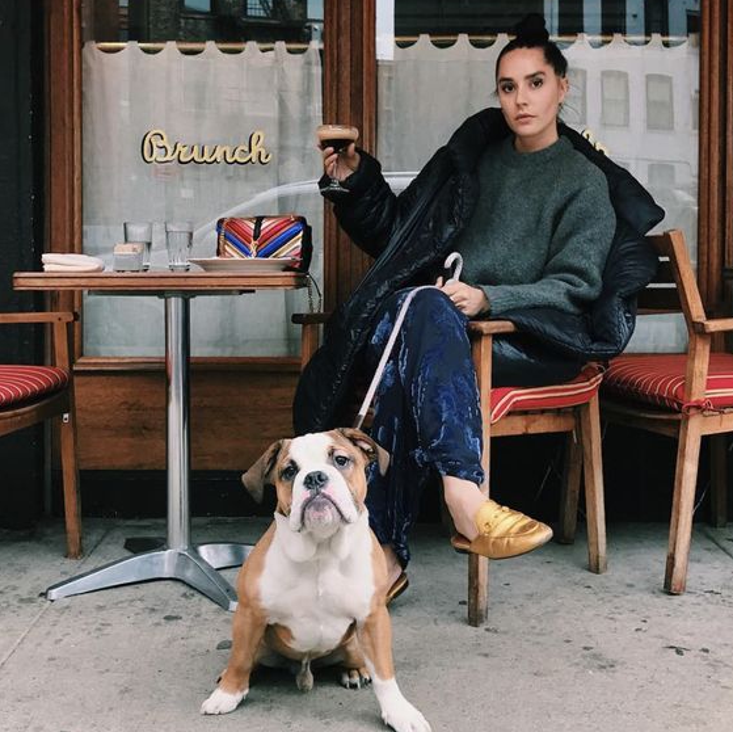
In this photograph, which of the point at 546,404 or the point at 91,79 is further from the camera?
the point at 91,79

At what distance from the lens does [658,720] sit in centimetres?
233

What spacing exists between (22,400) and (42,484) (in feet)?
2.93

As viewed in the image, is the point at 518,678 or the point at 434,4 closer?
the point at 518,678

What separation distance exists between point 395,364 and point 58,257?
96 centimetres

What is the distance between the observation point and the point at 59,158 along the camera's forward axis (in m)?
4.03

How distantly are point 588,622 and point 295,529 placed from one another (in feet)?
3.79

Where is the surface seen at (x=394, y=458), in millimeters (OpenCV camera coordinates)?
(72, 243, 2957)

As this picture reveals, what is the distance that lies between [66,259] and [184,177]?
1.20 meters

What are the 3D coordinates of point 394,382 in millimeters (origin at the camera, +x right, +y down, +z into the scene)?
(71, 42, 2910)

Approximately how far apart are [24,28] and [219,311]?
1.19m

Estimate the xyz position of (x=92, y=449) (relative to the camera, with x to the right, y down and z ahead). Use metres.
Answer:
(-0.99, 0.30, 4.02)

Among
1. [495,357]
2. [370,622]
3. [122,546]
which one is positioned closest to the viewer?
[370,622]

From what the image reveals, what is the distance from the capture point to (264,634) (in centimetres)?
237

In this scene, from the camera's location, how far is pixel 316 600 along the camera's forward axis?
2.25m

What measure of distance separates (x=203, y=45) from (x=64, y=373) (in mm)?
1393

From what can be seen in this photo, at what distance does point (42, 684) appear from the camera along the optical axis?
98.2 inches

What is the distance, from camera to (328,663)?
99.6 inches

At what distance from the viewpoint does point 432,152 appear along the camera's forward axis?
4.18m

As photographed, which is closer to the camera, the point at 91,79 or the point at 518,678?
the point at 518,678

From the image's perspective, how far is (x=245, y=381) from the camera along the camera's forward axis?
406 cm

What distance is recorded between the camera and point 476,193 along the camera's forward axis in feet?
11.1

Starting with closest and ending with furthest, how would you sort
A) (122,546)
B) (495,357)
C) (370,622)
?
(370,622)
(495,357)
(122,546)
